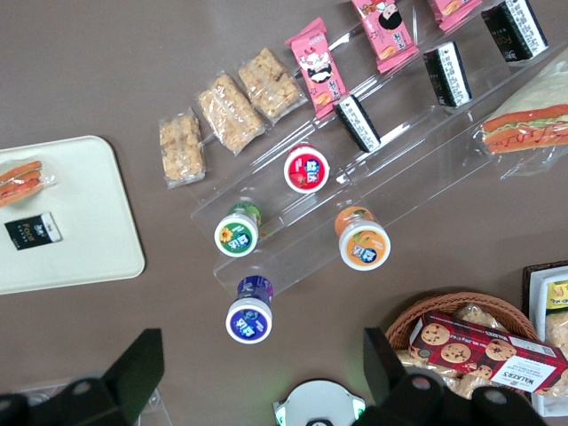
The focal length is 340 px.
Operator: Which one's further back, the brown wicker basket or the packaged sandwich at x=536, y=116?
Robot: The brown wicker basket.
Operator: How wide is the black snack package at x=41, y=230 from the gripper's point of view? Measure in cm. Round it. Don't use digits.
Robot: Five centimetres.
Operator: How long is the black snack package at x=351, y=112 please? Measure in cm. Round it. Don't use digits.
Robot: Eight centimetres.
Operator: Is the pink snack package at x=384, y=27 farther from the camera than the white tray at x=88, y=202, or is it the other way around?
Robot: The white tray.
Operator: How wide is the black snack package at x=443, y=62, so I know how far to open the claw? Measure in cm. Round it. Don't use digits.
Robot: Four centimetres.
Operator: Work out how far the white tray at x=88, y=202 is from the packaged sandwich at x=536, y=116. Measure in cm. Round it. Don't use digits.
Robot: Sixty-seven centimetres.
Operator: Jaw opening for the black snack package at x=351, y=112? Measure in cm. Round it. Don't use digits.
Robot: Three centimetres.
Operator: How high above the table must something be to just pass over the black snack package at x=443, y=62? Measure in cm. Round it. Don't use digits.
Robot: Fourteen centimetres.
